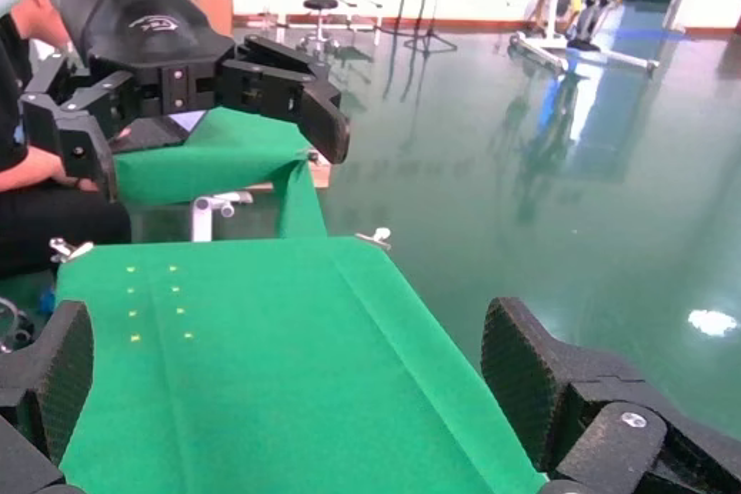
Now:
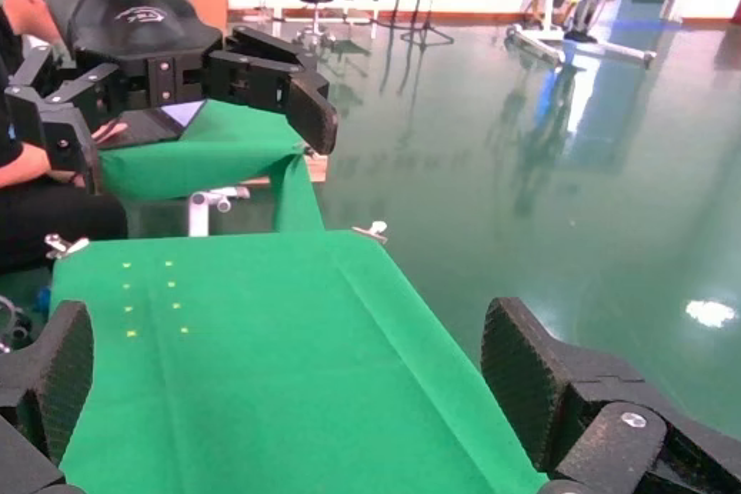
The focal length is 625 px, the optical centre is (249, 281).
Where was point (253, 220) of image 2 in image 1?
[256, 225]
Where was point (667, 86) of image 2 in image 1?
[670, 95]
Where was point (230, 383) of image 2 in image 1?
[233, 387]
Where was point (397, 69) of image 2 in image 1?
[400, 76]
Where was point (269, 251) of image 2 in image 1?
[272, 257]
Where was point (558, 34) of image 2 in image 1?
[562, 43]
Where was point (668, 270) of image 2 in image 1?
[670, 279]
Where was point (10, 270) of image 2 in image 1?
[14, 273]
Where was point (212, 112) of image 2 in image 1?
[216, 118]
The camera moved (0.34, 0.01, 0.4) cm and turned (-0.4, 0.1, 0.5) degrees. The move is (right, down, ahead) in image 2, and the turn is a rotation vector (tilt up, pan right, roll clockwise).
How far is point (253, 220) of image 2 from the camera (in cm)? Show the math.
Match in image 1: (256, 225)
Lens distortion: small
Corrected for the turn = (256, 225) rotated by (0.4, -0.1, -0.5) degrees = (254, 221)
Shift in x = 254 - 253 = 1 px, too small to triangulate
Depth: about 209.8 cm
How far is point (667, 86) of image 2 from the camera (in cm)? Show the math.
Match in image 1: (670, 95)
Lens distortion: small
Corrected for the turn = (670, 95) rotated by (0.4, -0.1, -0.5) degrees = (668, 87)
Shift in x = 668 - 667 = 1 px, too small to triangulate
Depth: about 378.8 cm
